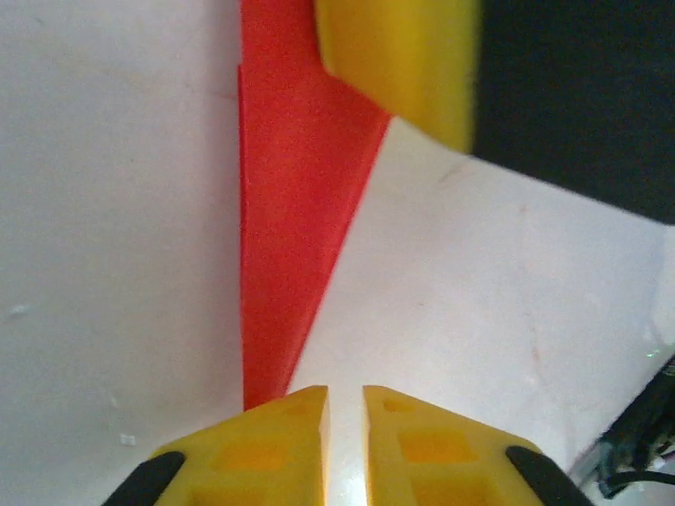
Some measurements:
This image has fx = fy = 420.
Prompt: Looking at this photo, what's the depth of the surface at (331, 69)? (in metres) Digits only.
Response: 0.080

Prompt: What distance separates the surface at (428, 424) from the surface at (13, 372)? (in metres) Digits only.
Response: 0.073

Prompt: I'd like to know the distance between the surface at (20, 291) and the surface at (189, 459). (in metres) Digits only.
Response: 0.040

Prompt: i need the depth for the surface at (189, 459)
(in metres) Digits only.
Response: 0.062

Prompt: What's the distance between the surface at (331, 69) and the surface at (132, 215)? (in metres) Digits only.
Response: 0.046

